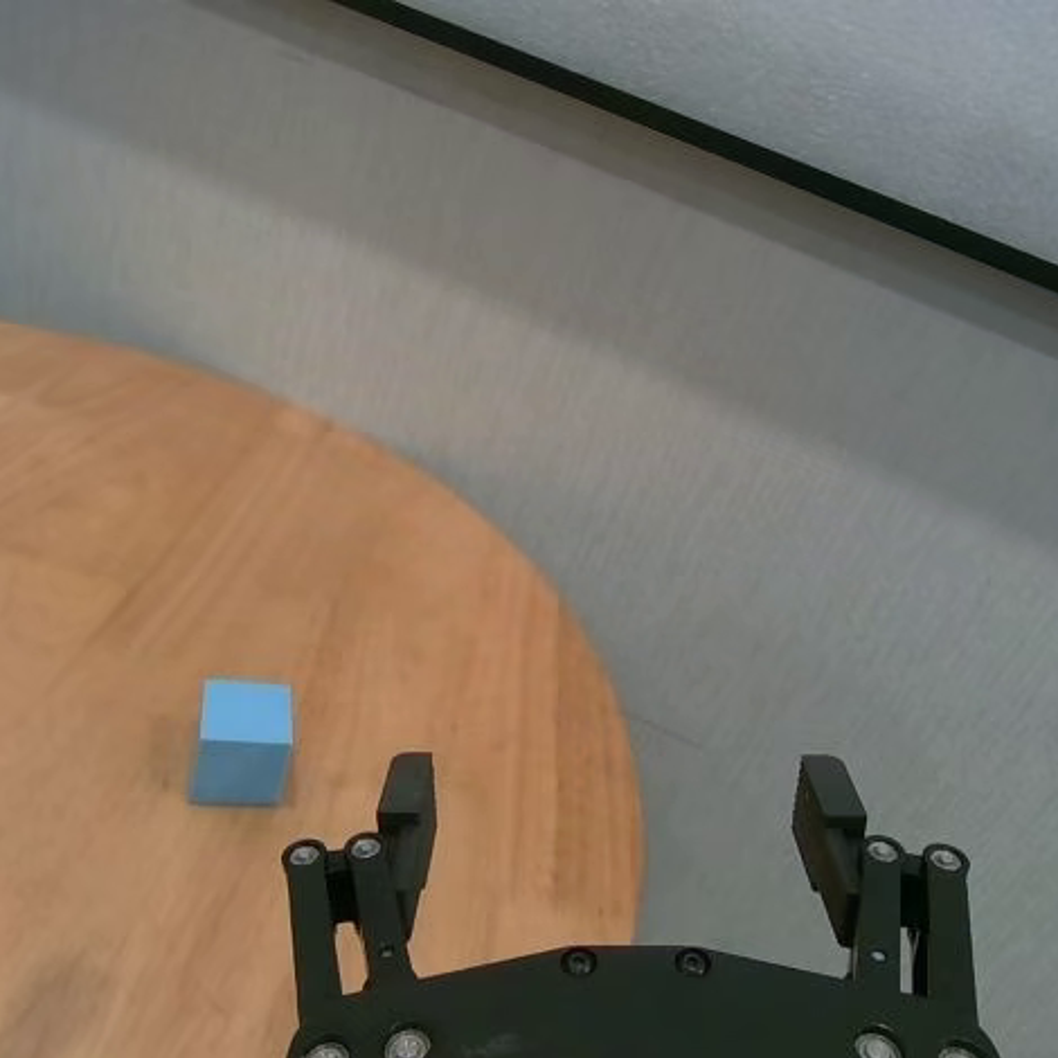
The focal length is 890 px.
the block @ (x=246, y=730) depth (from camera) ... 297 mm
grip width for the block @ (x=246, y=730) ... 29 mm
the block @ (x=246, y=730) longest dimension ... 41 mm
